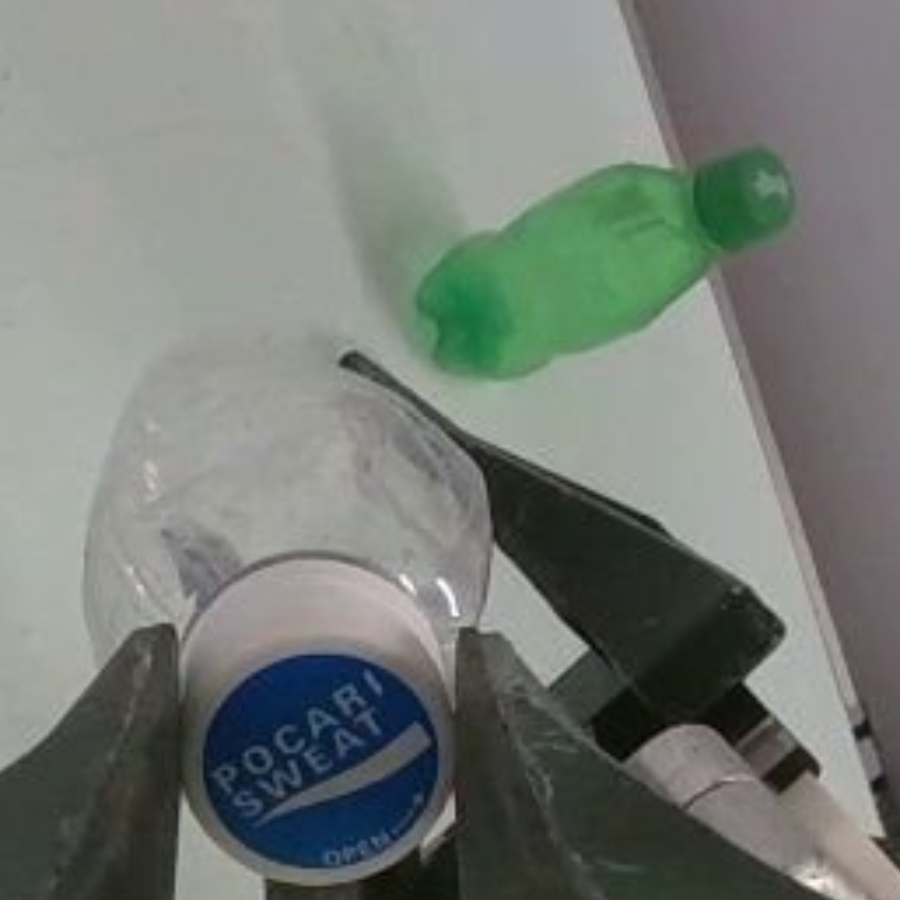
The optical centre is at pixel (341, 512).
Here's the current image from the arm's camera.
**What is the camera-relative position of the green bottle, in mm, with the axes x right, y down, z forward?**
[93, -92, 495]

